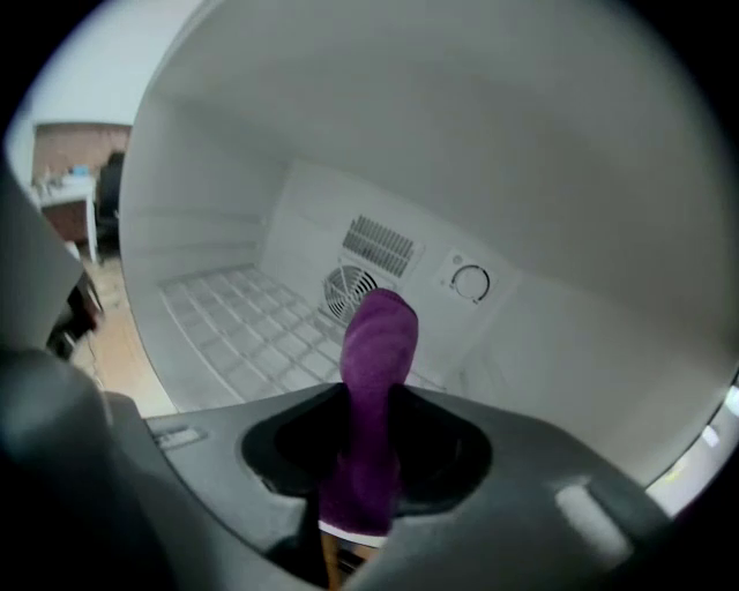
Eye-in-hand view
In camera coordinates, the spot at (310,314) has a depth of twenty-four centimetres.
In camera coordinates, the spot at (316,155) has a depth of sixteen centimetres.
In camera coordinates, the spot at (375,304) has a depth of twelve centimetres.
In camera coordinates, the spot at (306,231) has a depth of twenty-three centimetres.
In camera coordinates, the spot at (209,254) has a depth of eighteen centimetres.
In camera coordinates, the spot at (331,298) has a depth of twenty-four centimetres.
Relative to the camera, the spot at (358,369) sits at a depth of ten centimetres.
